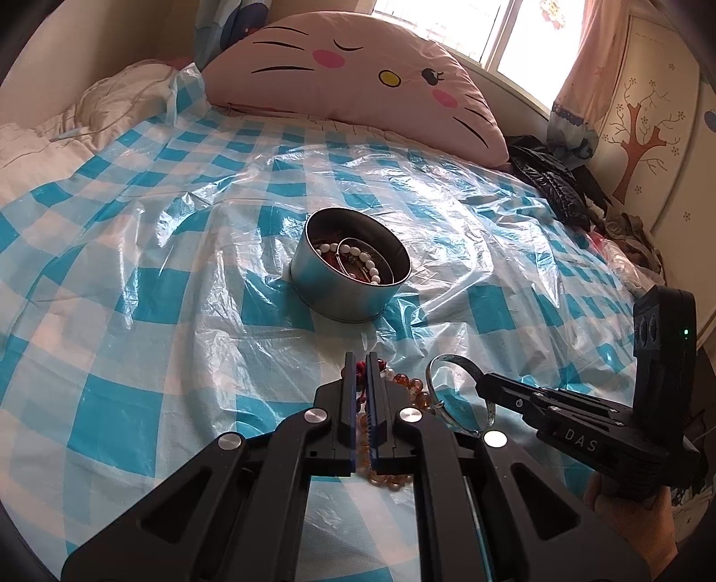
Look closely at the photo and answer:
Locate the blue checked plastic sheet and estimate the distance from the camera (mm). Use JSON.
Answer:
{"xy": [134, 287], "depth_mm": 169}

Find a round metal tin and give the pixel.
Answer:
(350, 278)

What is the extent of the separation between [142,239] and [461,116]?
0.935 m

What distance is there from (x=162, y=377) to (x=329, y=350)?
120mm

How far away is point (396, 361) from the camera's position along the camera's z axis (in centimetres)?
21.3

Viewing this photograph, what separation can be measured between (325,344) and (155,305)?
13.6cm

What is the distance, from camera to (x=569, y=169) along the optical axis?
3.413ft

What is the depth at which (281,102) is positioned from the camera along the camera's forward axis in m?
0.650

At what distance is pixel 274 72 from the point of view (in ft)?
1.863

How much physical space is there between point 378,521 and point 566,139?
1.594m

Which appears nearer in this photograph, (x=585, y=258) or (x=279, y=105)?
(x=585, y=258)

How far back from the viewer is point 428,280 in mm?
295

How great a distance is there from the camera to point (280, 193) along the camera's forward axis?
13.80 inches

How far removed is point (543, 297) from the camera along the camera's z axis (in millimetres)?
311

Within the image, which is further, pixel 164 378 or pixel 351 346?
pixel 351 346

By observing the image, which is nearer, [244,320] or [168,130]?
[244,320]

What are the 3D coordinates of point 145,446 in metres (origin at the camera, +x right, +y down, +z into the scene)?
(-0.115, 0.084, 0.100)

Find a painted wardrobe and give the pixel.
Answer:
[649,112]

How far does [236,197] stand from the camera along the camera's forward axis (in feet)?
0.986

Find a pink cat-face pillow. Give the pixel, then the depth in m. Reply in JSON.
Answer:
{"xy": [349, 76], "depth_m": 0.634}

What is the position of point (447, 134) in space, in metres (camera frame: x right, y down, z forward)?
(0.298, -0.514, 0.759)

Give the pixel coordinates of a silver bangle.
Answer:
(448, 363)
